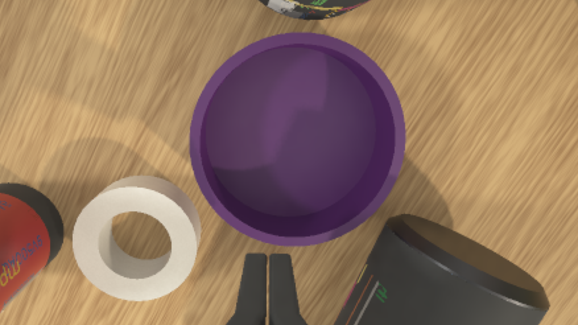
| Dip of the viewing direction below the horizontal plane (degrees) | 76 |
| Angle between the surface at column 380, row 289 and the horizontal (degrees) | 72 |
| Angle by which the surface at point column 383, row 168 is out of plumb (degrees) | 1 |
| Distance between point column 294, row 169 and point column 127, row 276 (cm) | 9 |
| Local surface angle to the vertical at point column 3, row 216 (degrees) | 0 |
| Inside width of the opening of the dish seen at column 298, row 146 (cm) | 8 |
